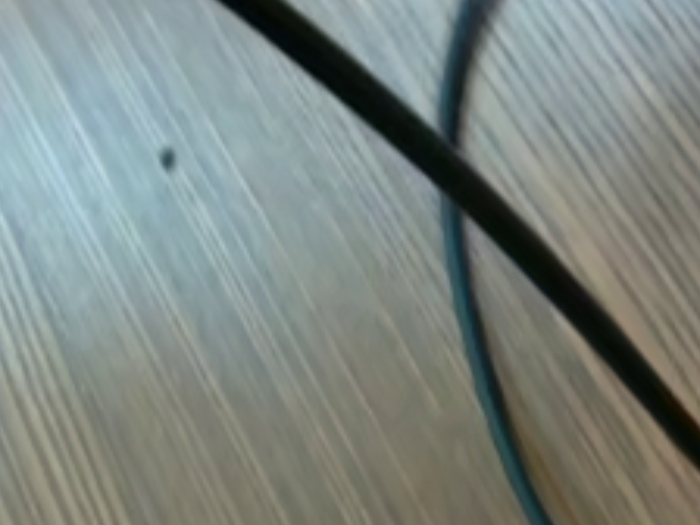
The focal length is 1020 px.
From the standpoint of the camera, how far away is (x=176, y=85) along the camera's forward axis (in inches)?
10.24

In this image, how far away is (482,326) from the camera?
0.708ft

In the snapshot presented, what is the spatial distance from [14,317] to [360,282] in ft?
0.38

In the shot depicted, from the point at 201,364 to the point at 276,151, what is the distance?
5.6cm

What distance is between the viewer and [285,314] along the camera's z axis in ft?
0.79

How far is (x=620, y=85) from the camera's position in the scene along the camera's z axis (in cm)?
20.5

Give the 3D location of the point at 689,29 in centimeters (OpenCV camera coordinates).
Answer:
(6.2, -4.3, 20.0)

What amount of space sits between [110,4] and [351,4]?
0.07 metres

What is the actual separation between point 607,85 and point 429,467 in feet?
0.28

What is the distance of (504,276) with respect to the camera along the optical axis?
0.704ft

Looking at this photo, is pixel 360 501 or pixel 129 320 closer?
pixel 360 501

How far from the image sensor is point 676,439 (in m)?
0.20

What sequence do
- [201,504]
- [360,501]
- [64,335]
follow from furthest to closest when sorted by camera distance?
[64,335]
[201,504]
[360,501]

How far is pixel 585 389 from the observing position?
204mm

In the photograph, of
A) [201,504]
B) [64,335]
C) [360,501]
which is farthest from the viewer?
[64,335]

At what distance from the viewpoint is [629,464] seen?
7.85 inches

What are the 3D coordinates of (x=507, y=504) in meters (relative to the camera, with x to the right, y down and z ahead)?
(0.033, 0.051, 0.211)

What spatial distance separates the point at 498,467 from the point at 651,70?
8.4 centimetres

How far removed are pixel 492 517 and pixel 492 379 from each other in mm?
29

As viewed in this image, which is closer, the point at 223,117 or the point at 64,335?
the point at 223,117

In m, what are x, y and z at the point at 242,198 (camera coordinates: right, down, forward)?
(-0.027, -0.015, 0.248)

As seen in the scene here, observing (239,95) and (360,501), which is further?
(239,95)

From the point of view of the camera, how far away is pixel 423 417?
8.71 inches
